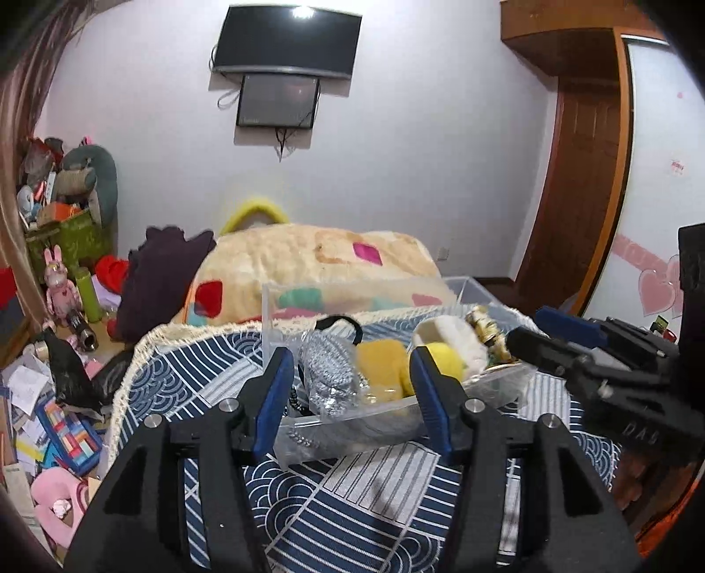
The spot at pixel x=456, y=76 is farther from the camera than the spot at pixel x=374, y=383 by 3.5 ft.
The range from the camera to the wooden door located at x=573, y=176 is 4.7 ft.
From where the picture was taken, the spot at pixel x=418, y=144 is about 4.7 ft away.
The estimated depth of the spot at pixel x=377, y=229 from the camera is 5.5 ft.
